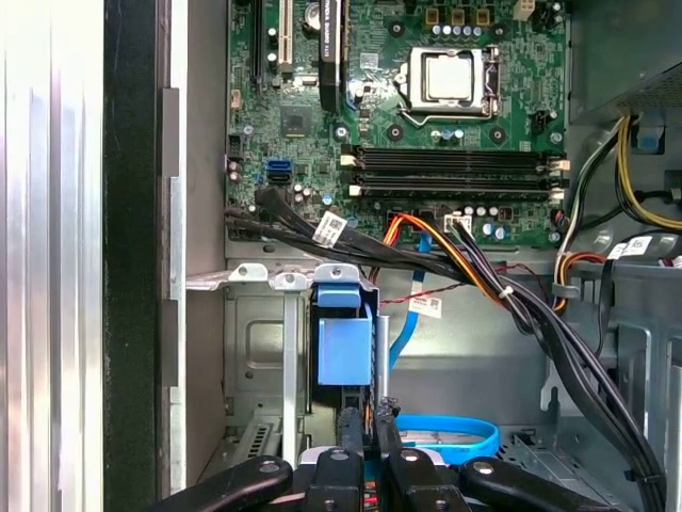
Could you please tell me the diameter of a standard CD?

12 cm

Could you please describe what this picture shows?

It shows the inside of an open desktop computer case, with a circuit board, bundled cables and blue plastic parts, and a black gripper reaching in from the bottom.

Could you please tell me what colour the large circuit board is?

Green

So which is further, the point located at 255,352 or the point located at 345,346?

The point located at 255,352.

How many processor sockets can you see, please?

One

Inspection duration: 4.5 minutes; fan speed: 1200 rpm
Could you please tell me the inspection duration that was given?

4.5 minutes

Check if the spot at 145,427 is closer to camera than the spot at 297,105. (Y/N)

Y.

